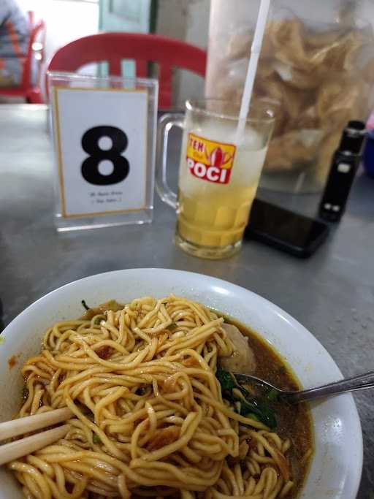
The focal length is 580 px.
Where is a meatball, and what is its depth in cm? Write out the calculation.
Location: (239, 353)
Edges: (230, 324), (244, 373)
Span in the image = sqrt((244 - 230)^2 + (373 - 324)^2) = 51 px
Actual span: about 3.6 cm
Depth = focal length * actual span / span in the image = 580 * 3.6 / 51 = 40.9 cm
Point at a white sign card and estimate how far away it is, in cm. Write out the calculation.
Location: (104, 150)
Edges: (102, 78), (105, 224)
Span in the image = sqrt((105 - 102)^2 + (224 - 78)^2) = 146 px
Actual span: about 12.8 cm
Depth = focal length * actual span / span in the image = 580 * 12.8 / 146 = 50.8 cm
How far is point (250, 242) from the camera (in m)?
0.55
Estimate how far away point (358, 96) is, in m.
0.57
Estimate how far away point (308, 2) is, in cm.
51.9
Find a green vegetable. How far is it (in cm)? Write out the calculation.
Location: (245, 400)
Edges: (215, 374), (275, 427)
Span in the image = sqrt((275 - 215)^2 + (427 - 374)^2) = 80 px
Actual span: about 5.4 cm
Depth = focal length * actual span / span in the image = 580 * 5.4 / 80 = 39.1 cm
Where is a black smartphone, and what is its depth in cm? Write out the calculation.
Location: (285, 229)
Edges: (249, 218), (323, 241)
Span in the image = sqrt((323 - 249)^2 + (241 - 218)^2) = 77 px
Actual span: about 7.4 cm
Depth = focal length * actual span / span in the image = 580 * 7.4 / 77 = 55.7 cm
